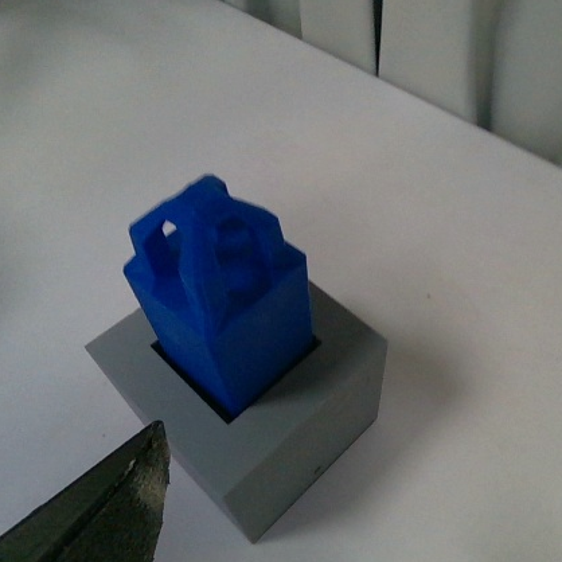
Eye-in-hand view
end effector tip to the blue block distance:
84 mm
